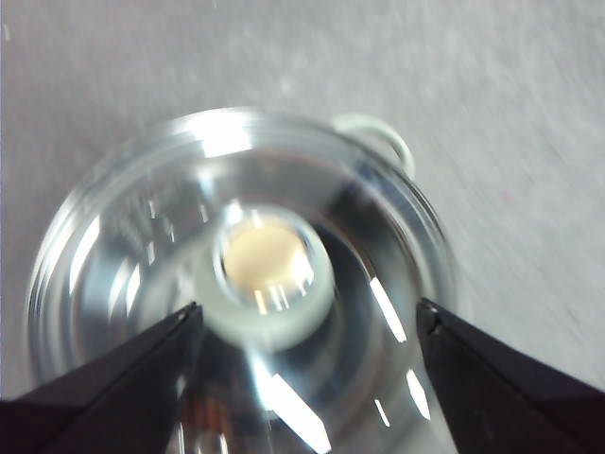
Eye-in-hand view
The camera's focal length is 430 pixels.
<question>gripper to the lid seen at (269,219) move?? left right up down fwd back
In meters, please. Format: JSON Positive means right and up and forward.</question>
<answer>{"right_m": -0.019, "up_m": 0.003, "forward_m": 0.080}</answer>
